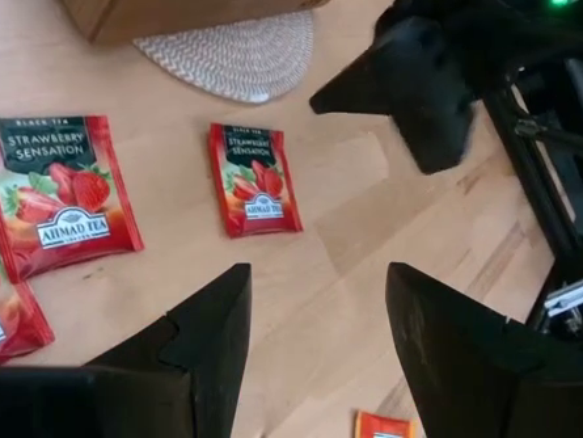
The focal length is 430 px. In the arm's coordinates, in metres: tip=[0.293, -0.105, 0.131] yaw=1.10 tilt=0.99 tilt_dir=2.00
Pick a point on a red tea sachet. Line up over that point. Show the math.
Red tea sachet: at (46, 161)
Spot straight below the gripper: (97, 320)
Offset right in the image ≈ -0.036 m
Offset up in the image ≈ 0.073 m
Image right, in the arm's axes = (cos(yaw), sin(yaw)) = (cos(1.10), sin(1.10)) = (0.454, 0.891)
Image up, in the arm's axes = (-sin(yaw), cos(yaw)) = (-0.891, 0.454)
Move = offset right · image right + offset up · image up = -0.036 · (0.454, 0.891) + 0.073 · (-0.891, 0.454) = (-0.081, 0.001) m
Target = tip + move = (0.293, -0.105) + (-0.081, 0.001) = (0.212, -0.104) m
Length of the move = √((-0.081)² + 0.001²) = 0.081 m
Lined up already (within 0.02 m)? 0.081 ≥ 0.02, so no
